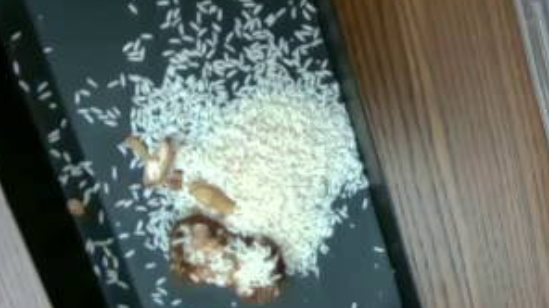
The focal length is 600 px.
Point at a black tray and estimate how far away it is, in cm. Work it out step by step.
Location: (2, 4)
Opposite edges: (14, 209), (360, 105)
Size in pixels = √((360 - 14)² + (209 - 105)²) = 361 px
True size ≈ 18.9 cm
Depth = focal length × true size / size in pixels = 600 × 18.9 / 361 = 31.4 cm
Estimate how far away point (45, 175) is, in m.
0.331
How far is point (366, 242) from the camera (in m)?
0.353
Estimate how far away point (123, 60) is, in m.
0.325
